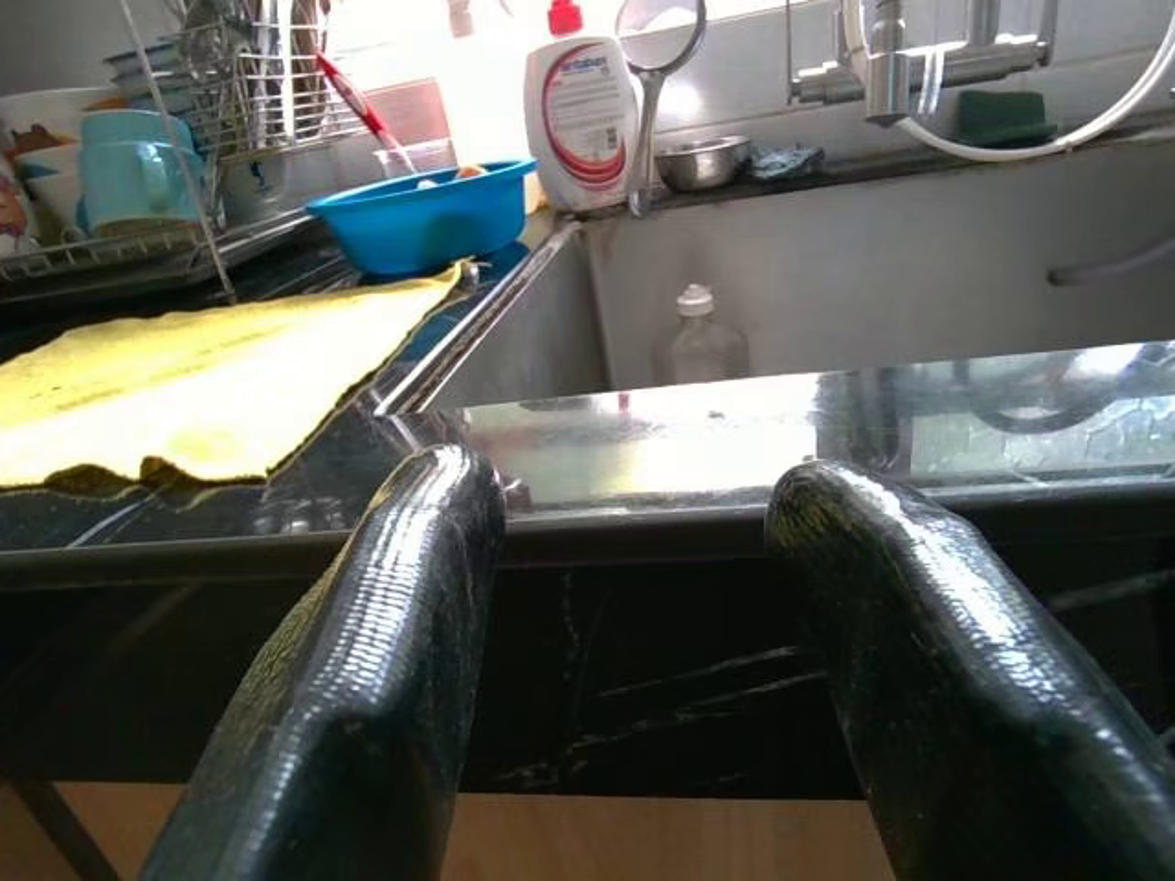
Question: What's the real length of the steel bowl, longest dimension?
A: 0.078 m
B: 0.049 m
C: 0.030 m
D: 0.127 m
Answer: A

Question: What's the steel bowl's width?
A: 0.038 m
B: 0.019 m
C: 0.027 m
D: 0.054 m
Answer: A

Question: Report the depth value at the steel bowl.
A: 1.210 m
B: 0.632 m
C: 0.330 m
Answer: B

